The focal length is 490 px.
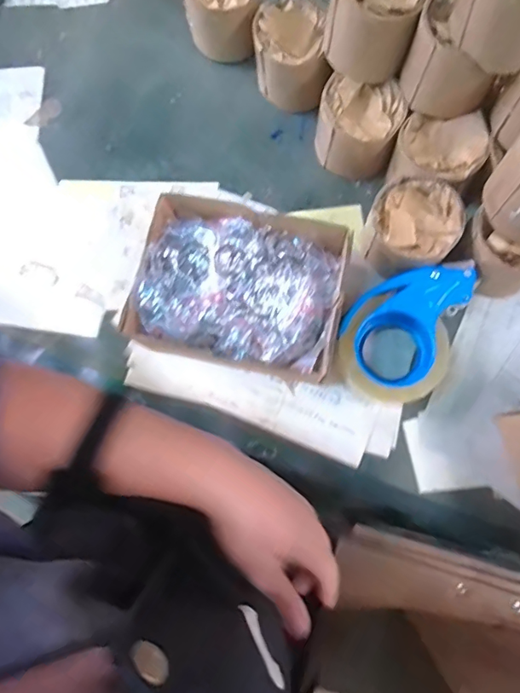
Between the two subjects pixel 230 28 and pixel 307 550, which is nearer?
pixel 307 550

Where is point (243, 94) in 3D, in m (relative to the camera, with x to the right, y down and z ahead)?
(-0.021, -0.315, 0.595)

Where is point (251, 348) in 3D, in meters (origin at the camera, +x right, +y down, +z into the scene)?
(-0.008, 0.001, 0.492)

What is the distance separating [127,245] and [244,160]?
0.173 metres

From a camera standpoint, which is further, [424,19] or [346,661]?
[346,661]

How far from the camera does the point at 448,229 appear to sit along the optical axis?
47.1cm

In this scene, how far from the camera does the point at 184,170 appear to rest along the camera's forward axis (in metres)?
0.588

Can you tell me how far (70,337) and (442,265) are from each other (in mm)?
406

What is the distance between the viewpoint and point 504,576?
0.645 metres

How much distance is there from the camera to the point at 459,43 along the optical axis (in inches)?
16.02

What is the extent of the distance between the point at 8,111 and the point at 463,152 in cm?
54.6

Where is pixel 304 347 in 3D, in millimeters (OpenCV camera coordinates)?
(45, 0, 490)

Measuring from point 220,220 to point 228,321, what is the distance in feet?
0.353

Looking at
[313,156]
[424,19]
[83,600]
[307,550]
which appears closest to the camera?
[83,600]

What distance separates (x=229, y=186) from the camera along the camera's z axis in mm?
572

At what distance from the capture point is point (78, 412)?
0.326 meters

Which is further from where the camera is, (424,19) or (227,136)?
(227,136)

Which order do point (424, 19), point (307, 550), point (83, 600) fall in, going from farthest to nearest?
point (424, 19) > point (307, 550) > point (83, 600)

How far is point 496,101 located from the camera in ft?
1.522

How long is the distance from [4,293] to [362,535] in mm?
522

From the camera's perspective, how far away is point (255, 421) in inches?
20.51

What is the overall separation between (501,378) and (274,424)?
24.8 centimetres

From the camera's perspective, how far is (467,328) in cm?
52.5
